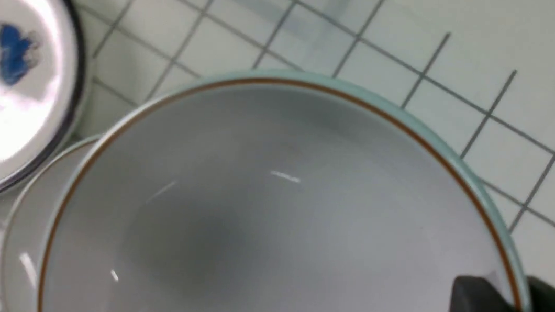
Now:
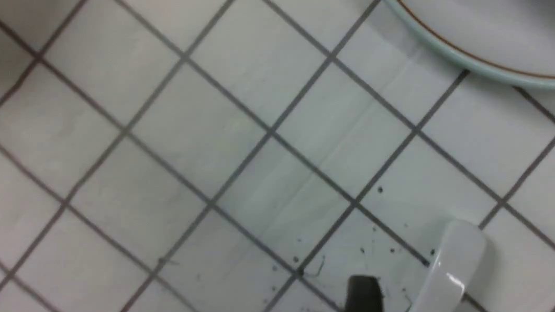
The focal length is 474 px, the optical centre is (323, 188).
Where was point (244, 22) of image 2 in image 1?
out of view
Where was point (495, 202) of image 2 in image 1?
out of view
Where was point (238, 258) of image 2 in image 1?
out of view
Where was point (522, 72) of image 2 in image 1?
out of view
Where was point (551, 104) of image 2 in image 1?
out of view
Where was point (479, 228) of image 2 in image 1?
out of view
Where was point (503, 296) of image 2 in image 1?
out of view
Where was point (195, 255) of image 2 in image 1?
out of view
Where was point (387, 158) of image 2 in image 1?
out of view
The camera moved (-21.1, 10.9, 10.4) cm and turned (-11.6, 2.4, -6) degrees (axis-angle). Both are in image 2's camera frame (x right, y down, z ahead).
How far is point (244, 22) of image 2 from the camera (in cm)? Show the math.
Same point in image 1: out of view, so can't triangulate
Estimated depth ≈ 20.3 cm
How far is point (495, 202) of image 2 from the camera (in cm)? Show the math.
Same point in image 1: out of view, so can't triangulate
Estimated depth ≈ 20.4 cm
